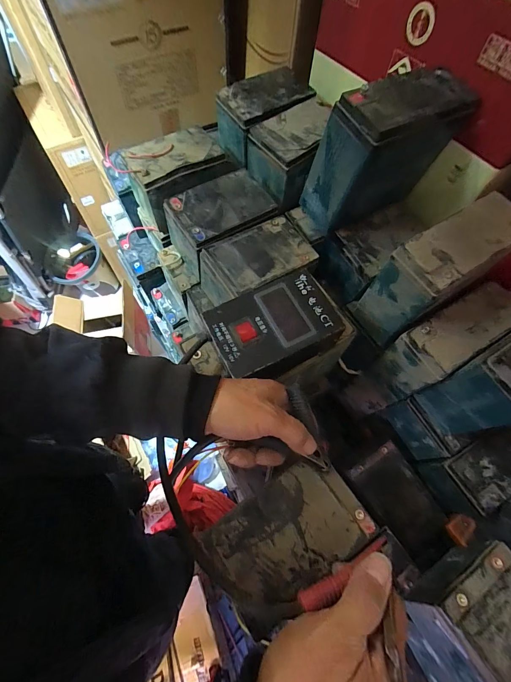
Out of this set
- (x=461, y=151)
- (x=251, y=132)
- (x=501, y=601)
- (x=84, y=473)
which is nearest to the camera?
(x=501, y=601)

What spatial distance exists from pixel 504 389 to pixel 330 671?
1.001ft

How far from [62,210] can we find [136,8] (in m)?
1.246

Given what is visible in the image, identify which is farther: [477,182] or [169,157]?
[169,157]

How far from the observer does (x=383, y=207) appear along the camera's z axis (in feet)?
1.670

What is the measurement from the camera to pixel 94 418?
10.26 inches

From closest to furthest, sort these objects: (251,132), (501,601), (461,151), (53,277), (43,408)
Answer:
(43,408) → (501,601) → (461,151) → (251,132) → (53,277)

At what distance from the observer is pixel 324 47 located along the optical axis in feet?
1.787

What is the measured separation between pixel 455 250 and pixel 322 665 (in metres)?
0.394

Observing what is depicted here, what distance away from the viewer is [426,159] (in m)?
0.455

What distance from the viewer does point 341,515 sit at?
306 millimetres

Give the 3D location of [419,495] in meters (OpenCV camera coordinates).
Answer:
(0.270, 0.253, 0.513)

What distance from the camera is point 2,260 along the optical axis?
1.148 metres

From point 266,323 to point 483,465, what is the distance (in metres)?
0.372

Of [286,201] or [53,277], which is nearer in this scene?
[286,201]

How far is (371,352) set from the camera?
52.4 cm

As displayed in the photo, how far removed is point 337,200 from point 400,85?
0.138 metres

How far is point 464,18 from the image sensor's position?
40.4 cm

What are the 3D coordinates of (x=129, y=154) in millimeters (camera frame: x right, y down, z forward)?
(-207, -305, 509)

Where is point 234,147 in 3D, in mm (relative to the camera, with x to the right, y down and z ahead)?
(-40, -359, 578)

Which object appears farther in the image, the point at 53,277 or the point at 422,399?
the point at 53,277

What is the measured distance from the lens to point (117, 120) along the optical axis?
2.288 feet

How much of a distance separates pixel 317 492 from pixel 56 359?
273 mm
